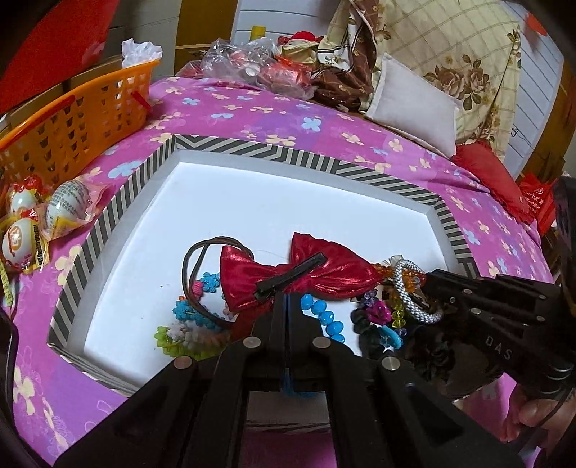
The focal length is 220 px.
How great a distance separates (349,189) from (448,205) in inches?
8.86

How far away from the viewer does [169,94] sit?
35.3 centimetres

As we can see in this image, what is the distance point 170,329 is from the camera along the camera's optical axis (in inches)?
4.44

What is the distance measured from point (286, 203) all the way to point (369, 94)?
0.721 meters

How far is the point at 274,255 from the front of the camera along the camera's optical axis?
168 millimetres

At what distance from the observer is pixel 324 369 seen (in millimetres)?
68

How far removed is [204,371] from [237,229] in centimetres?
12.5

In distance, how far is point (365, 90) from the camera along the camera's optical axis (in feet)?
1.998

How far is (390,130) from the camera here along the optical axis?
65.6 cm

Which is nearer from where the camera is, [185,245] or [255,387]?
[255,387]

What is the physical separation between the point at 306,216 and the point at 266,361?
149 millimetres

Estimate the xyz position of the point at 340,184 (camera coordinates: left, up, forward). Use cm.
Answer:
(-5.7, 6.4, 23.5)

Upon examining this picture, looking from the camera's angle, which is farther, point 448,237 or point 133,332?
point 448,237

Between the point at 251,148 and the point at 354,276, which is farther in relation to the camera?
the point at 251,148

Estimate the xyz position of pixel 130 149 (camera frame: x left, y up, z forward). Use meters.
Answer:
(0.225, 0.132, 0.235)

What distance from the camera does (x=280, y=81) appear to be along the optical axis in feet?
1.874

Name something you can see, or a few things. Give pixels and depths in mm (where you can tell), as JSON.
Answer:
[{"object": "red bow hair clip", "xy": [309, 277], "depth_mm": 135}, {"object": "silver woven bangle", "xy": [410, 304]}, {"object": "orange plastic basket", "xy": [72, 122]}, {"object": "red cushion", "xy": [493, 172]}, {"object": "blue bead bracelet", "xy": [325, 318]}, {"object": "white pillow", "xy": [413, 104], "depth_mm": 609}]

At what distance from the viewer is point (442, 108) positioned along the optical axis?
61.7cm
